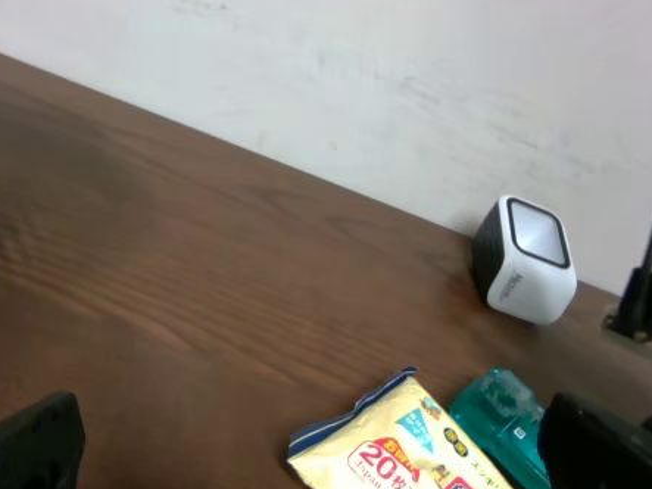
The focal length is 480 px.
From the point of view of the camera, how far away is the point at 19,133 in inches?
16.96

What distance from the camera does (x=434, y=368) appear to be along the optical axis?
1.293ft

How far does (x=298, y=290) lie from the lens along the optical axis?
0.41 meters

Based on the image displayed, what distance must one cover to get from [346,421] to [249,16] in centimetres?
44.7

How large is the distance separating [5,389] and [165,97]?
422 millimetres

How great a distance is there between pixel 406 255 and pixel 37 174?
369mm

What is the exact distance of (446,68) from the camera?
0.55m

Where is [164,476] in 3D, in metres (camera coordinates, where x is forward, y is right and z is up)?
(0.238, -0.083, -0.118)

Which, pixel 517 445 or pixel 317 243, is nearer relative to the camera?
pixel 517 445

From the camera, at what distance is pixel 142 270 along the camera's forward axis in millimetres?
352

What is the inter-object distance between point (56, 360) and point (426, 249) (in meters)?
0.41

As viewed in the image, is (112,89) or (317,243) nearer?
(317,243)

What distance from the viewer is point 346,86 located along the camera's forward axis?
0.56 meters

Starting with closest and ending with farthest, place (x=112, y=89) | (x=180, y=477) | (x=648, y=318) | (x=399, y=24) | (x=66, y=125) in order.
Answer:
(x=180, y=477)
(x=648, y=318)
(x=66, y=125)
(x=399, y=24)
(x=112, y=89)

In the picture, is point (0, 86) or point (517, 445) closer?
point (517, 445)

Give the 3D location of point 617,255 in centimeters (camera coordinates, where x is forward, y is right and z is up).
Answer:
(65.6, 39.2, -1.5)

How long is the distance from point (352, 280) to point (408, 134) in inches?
8.98

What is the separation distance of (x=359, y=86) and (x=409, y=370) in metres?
0.34

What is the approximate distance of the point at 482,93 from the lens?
0.56m

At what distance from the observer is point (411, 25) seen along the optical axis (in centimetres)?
53.0

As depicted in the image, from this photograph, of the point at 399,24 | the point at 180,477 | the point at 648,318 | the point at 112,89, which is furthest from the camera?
the point at 112,89

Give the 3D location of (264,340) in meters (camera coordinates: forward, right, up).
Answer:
(0.344, -0.045, -0.070)

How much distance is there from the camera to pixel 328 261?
46.2 cm
